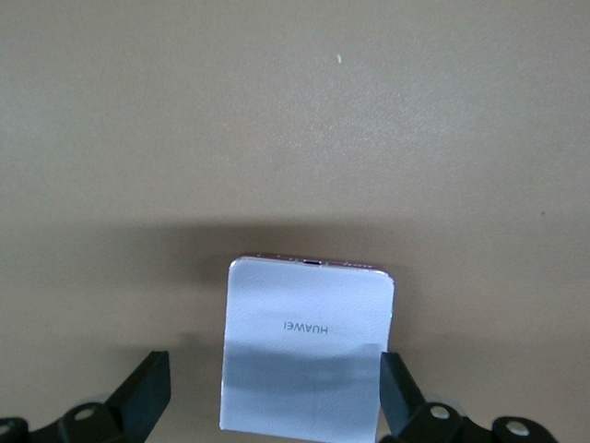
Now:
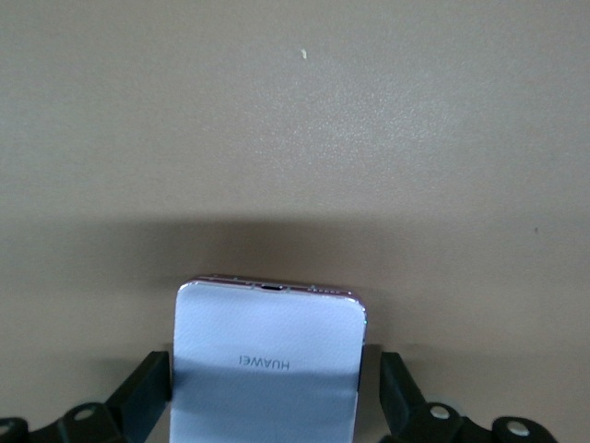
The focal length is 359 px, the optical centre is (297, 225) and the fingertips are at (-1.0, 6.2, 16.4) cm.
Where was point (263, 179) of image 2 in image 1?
[302, 169]
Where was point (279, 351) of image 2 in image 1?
[319, 318]
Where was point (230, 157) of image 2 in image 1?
[273, 149]
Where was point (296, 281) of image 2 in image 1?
[332, 259]
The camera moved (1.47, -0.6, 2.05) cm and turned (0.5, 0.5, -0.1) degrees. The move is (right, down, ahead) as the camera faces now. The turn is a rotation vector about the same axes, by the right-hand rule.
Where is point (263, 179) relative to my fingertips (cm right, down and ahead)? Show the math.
Match in image 1: (302, 169)
Lens distortion: small
Corrected for the turn = (302, 169) rotated by (-0.5, -0.5, 0.1) degrees = (299, 172)
Parallax in x = 299 - 263 = 36 px
Pixels from centre = 299 - 297 = 2 px
Depth = (focal length × move right - pixels from centre × move ahead) / parallax = (359 × 1.47 - 2 × 2.05) / 36 = (527.73 - 4.1) / 36 = 523.63 / 36 = 14.5 cm
Right of the camera = (x - centre x) × depth / focal length = (263 - 297) × 14.5 / 359 = -1.4 cm
Down from the camera = (y - centre y) × depth / focal length = (179 - 225) × 14.5 / 359 = -1.9 cm
From the fingertips = (right, down, depth) - fingertips = (-1.4, -1.9, 14.5) - (-1.0, 6.2, 16.4) = (-0.4, -8.1, -1.9) cm
Between the fingers? no
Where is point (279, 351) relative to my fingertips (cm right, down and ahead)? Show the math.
Match in image 1: (319, 318)
Lens distortion: small
Corrected for the turn = (319, 318) rotated by (-0.5, -0.5, 0.1) degrees = (316, 321)
Parallax in x = 316 - 279 = 37 px
Pixels from centre = 316 - 297 = 19 px
Depth = (focal length × move right - pixels from centre × move ahead) / parallax = (359 × 1.47 - 19 × 2.05) / 37 = (527.73 - 38.95) / 37 = 488.78 / 37 = 13.2 cm
Right of the camera = (x - centre x) × depth / focal length = (279 - 297) × 13.2 / 359 = -0.7 cm
Down from the camera = (y - centre y) × depth / focal length = (351 - 225) × 13.2 / 359 = 4.6 cm
From the fingertips = (right, down, depth) - fingertips = (-0.7, 4.6, 13.2) - (-1.0, 6.2, 16.4) = (0.3, -1.6, -3.2) cm
Between the fingers? no
